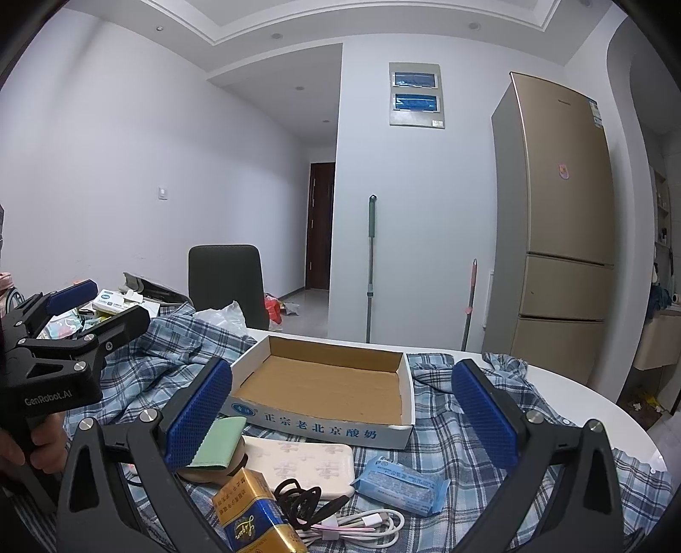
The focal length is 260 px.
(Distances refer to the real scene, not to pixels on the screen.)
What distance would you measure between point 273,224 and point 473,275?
272.7cm

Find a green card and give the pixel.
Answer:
[219,440]

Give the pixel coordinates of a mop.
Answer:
(371, 268)

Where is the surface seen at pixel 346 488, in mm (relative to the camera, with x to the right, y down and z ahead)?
(7, 182, 180)

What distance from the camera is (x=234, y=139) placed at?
2.197 meters

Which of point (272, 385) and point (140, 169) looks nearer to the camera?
point (272, 385)

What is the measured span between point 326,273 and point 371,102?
10.404 ft

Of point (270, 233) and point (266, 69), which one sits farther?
point (270, 233)

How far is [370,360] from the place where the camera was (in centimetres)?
42.1

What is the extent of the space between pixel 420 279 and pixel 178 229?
1.805 m

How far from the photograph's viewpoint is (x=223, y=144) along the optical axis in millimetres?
2069

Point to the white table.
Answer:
(595, 408)

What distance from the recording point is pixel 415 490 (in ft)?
0.529

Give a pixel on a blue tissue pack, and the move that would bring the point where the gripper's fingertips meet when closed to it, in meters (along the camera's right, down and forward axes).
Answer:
(399, 483), offset (0.050, 0.131, 0.040)

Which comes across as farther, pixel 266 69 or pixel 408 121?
pixel 266 69

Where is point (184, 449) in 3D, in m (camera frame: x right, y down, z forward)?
(-0.051, 0.055, 0.062)

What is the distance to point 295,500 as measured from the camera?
148 mm

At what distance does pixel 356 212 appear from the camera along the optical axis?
145.6 cm

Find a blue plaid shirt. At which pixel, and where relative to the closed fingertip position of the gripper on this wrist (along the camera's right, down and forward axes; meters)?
(450, 429), offset (0.134, 0.140, 0.131)

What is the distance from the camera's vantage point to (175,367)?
35.5 cm

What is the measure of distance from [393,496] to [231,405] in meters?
0.206

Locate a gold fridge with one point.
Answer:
[557, 238]

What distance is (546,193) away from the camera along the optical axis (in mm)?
736
